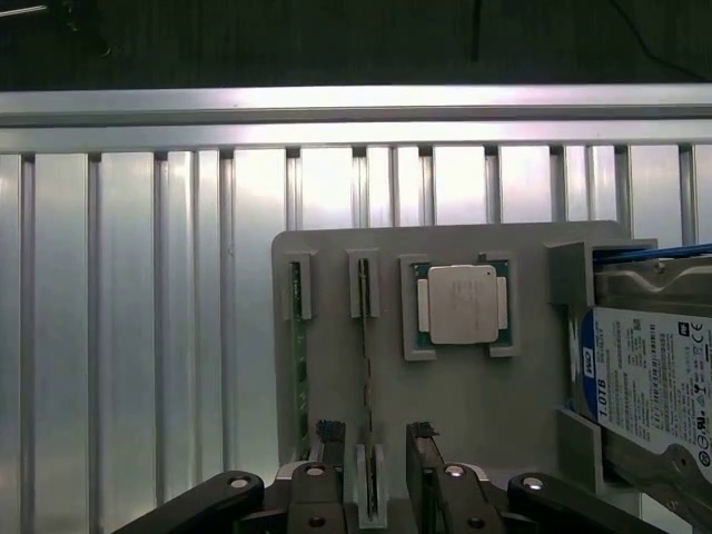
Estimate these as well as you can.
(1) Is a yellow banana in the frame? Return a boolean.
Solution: false
(2) distance from camera to the ram located at <364, 357>?
Solution: about 24.4 cm
(3) Find the distance between the grey holder located at <478, 412> and the camera.
Solution: about 25.1 cm
